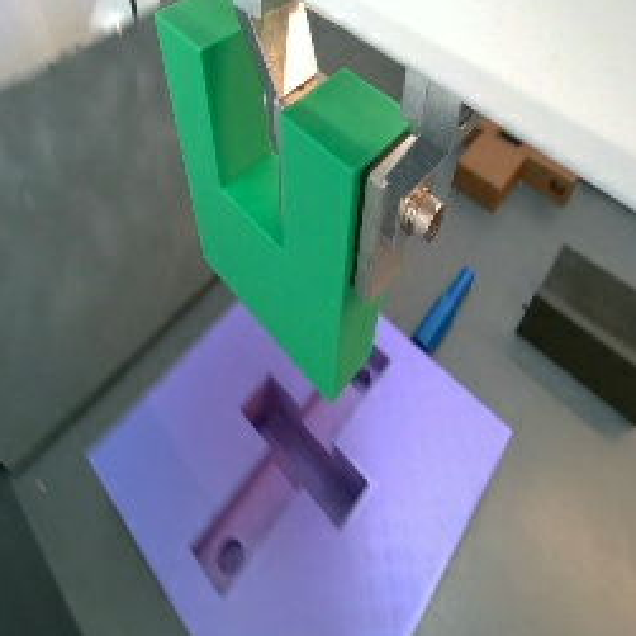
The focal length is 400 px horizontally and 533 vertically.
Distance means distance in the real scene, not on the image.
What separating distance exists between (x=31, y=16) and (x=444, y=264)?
0.807m

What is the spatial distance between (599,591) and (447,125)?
331mm

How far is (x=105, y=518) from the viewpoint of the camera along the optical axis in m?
0.325

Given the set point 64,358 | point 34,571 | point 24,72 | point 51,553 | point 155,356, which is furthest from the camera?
point 24,72

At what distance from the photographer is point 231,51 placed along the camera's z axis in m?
0.155

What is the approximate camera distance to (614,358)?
349 mm

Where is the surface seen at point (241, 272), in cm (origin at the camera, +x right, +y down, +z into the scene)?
(-3.9, -1.8, 20.6)

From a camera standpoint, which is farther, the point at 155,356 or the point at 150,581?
the point at 155,356

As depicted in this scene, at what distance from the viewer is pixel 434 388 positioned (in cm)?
32.1

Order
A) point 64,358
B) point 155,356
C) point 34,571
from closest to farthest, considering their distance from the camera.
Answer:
point 34,571 → point 64,358 → point 155,356

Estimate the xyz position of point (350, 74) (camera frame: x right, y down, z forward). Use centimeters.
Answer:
(1.2, -6.6, 14.3)

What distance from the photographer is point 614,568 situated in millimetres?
309

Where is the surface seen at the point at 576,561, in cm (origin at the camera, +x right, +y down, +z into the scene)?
(20.3, 14.3, 31.1)

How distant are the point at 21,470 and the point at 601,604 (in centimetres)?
48.1

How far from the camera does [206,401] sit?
31.6 cm

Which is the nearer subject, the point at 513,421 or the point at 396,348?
the point at 396,348

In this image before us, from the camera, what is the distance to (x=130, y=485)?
0.934 ft

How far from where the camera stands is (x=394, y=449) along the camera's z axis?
29.8cm

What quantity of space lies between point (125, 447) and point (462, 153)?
49.6 cm

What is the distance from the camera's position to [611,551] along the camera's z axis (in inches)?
12.40

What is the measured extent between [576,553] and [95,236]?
18.33 inches

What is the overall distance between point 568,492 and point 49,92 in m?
0.527

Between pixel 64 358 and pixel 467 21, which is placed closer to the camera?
pixel 467 21
